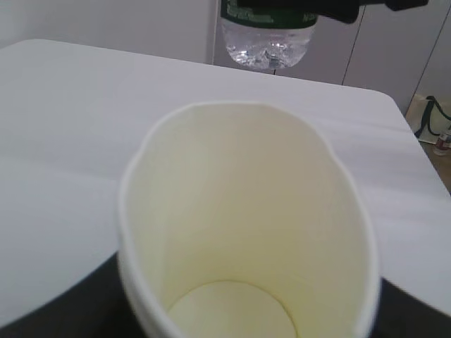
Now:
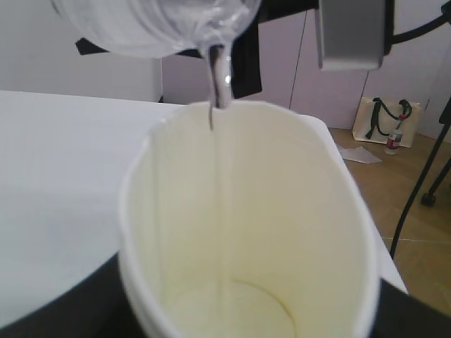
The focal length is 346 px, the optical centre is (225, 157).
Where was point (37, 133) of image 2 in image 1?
[139, 84]
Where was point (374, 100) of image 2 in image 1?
[427, 98]
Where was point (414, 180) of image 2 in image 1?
out of view
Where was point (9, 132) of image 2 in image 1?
[116, 81]
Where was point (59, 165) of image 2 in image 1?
[162, 110]
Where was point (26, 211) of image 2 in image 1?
[144, 140]
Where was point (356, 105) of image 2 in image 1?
[408, 102]
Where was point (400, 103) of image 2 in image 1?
out of view
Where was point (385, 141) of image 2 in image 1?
[435, 142]
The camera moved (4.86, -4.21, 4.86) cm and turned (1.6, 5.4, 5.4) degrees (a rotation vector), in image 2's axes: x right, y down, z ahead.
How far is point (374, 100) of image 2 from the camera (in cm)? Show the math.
In image 1: (427, 98)
Lens distortion: small
Without the rotation = (427, 98) rotated by (-1.6, -5.4, -5.4) degrees = (379, 94)
Disparity in y = 94 - 100 = -6 px, too small to triangulate
Depth by eye ≈ 201.9 cm
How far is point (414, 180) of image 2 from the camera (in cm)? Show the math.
In image 1: out of view, so can't triangulate
Depth by eye ≈ 168.6 cm
